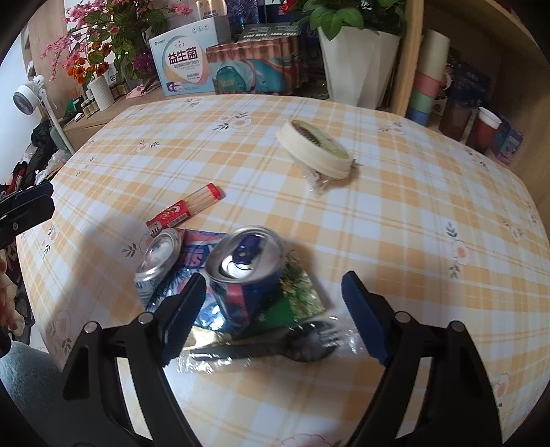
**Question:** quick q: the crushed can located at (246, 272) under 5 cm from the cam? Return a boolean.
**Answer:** False

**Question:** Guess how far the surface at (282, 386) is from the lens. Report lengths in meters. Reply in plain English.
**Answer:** Along the camera's viewing axis, the surface at (282, 386) is 0.111 m out.

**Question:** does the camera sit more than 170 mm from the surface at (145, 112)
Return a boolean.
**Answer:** True

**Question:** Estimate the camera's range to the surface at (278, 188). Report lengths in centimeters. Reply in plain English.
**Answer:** The camera is separated from the surface at (278, 188) by 21.7 cm.

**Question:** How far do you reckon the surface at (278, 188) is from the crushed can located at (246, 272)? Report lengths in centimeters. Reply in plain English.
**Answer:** The 3D distance between the surface at (278, 188) and the crushed can located at (246, 272) comes to 11.6 cm.

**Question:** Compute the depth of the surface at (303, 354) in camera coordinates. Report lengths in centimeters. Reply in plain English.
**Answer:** Relative to the camera, the surface at (303, 354) sits at a depth of 12.2 cm.

